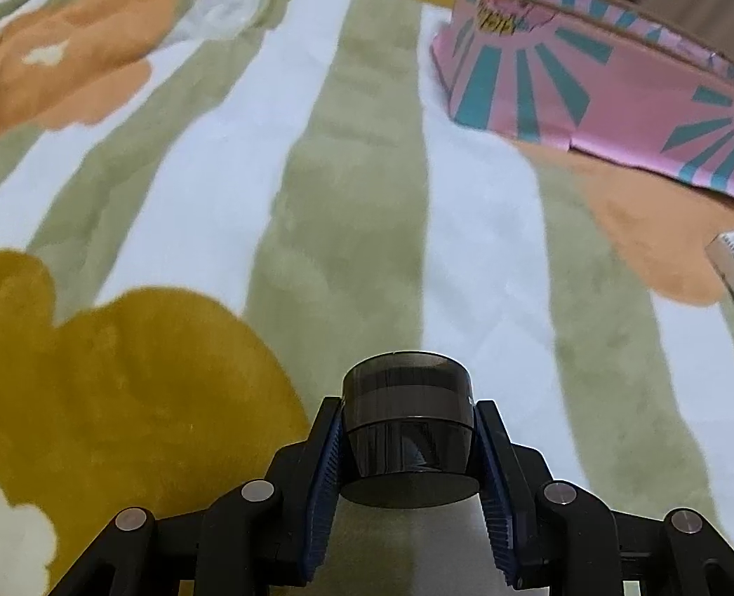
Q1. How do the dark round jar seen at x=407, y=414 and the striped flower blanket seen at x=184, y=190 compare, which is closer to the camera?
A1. dark round jar

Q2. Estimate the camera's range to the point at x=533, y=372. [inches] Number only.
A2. 7.1

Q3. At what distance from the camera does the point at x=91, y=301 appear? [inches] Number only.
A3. 6.6

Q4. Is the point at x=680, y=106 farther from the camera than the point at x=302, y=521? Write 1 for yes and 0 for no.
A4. 1

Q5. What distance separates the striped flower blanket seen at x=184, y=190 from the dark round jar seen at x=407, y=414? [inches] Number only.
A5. 6.9

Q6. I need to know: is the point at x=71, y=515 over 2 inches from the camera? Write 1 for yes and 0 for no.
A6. 1

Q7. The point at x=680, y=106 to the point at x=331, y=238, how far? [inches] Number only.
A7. 10.8

